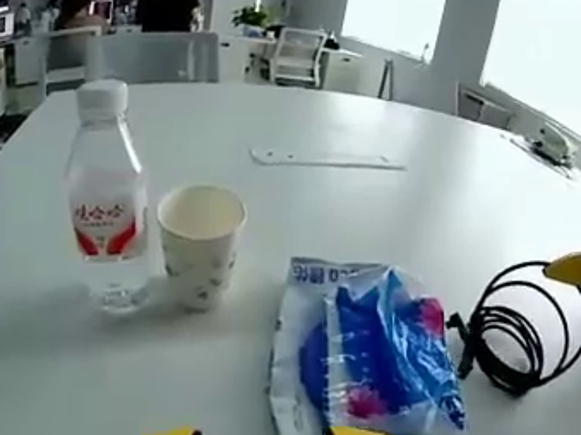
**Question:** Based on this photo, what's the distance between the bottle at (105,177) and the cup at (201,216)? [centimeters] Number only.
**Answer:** 10.2

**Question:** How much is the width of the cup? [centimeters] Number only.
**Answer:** 5.2

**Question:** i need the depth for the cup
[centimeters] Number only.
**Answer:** 29.2

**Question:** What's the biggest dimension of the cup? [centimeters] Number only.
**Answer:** 9.5

